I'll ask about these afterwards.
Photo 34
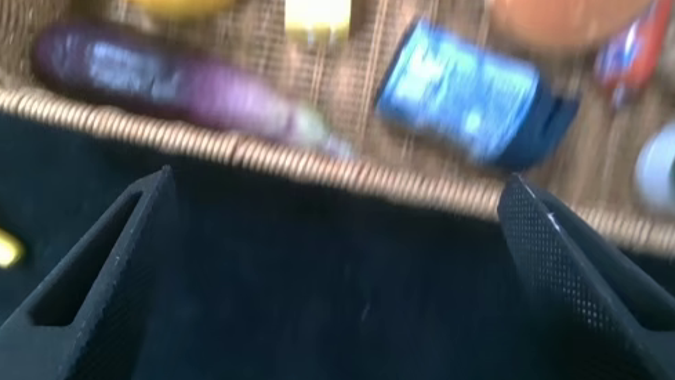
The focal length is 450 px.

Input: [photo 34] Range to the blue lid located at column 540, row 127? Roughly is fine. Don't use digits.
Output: Twenty centimetres
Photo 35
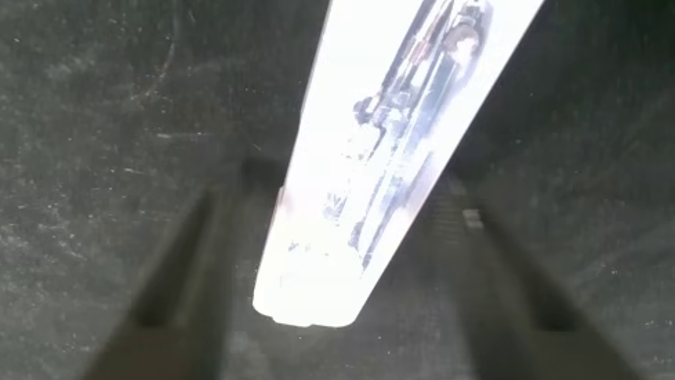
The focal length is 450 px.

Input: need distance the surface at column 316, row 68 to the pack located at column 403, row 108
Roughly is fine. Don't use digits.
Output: Two centimetres
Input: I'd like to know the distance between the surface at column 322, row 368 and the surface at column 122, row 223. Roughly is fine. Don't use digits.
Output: Eleven centimetres
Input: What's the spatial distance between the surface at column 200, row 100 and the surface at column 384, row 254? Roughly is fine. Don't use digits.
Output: Six centimetres
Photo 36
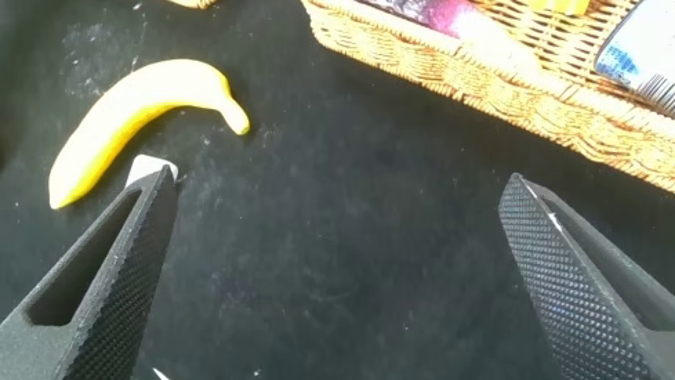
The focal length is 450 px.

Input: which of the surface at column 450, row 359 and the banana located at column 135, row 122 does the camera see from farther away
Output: The banana located at column 135, row 122
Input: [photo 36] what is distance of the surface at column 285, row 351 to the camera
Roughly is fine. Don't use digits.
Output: Twenty-nine centimetres
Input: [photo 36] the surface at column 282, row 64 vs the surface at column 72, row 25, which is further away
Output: The surface at column 72, row 25
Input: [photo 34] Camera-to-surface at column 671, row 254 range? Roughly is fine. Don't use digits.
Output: Twenty-six centimetres
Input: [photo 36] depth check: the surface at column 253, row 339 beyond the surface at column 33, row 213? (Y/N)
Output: N
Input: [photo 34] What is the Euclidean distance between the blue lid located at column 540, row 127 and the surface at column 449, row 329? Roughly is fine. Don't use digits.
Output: Twelve centimetres
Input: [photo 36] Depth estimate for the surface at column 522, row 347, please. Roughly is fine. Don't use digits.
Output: Twenty-five centimetres
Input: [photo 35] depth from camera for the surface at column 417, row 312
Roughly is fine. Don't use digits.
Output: Seventeen centimetres
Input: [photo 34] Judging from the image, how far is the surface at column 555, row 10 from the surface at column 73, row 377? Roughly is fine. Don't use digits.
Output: Twenty-three centimetres
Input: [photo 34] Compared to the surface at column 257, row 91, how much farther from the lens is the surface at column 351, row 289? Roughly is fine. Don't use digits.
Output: Four centimetres
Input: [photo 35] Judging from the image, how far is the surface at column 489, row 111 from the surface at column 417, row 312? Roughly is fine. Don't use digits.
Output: Nine centimetres
